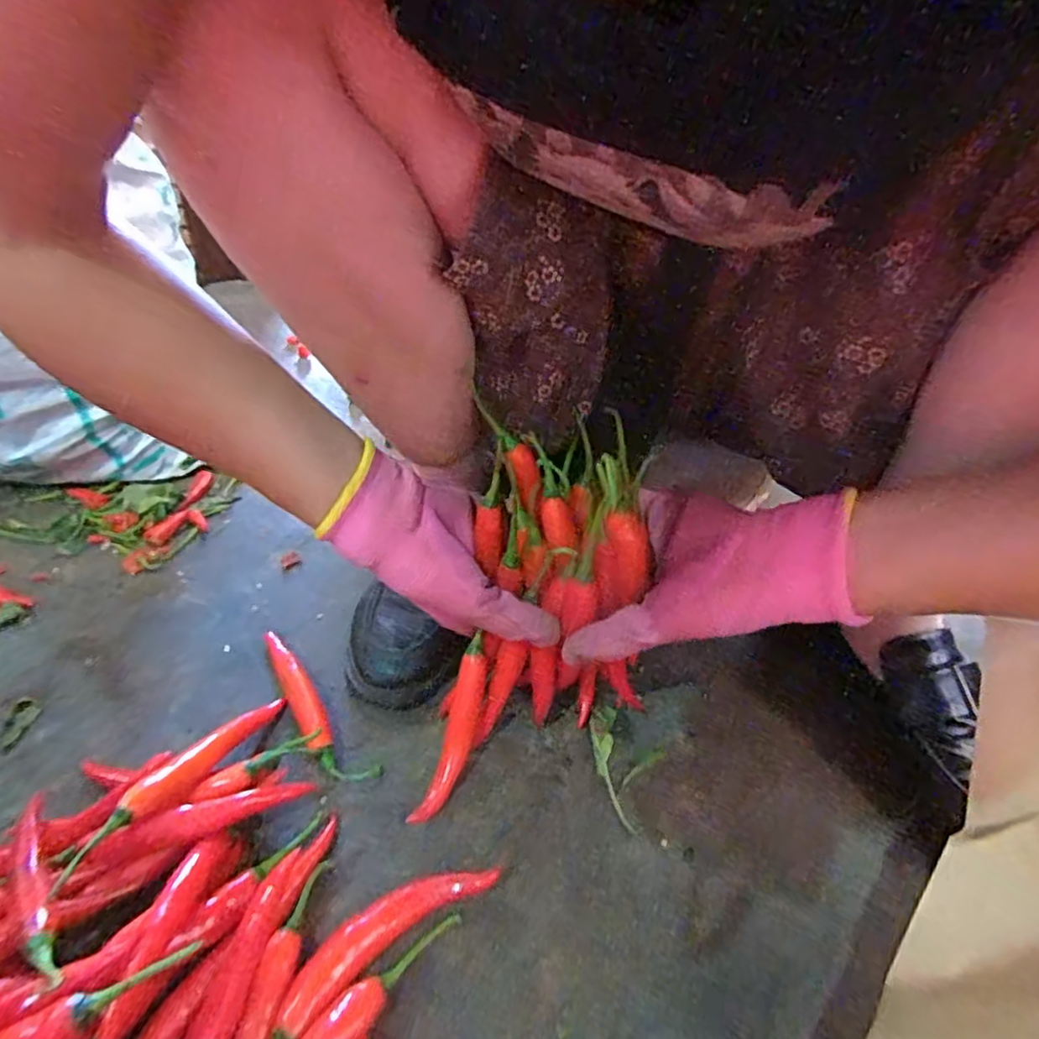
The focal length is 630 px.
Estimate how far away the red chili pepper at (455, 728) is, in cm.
39.0
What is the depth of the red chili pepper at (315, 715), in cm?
42.5
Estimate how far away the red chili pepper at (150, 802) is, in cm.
35.9
